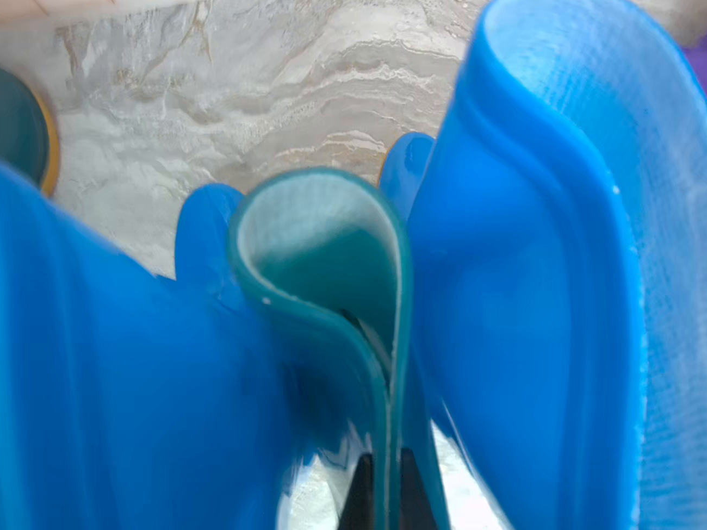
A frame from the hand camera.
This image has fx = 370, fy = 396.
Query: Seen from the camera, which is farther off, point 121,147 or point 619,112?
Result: point 121,147
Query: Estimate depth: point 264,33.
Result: roughly 39.4 centimetres
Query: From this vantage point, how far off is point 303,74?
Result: roughly 38.6 centimetres
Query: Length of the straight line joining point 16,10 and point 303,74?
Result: roughly 31.1 centimetres
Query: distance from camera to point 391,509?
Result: roughly 7.3 centimetres
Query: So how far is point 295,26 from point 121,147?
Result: roughly 21.0 centimetres
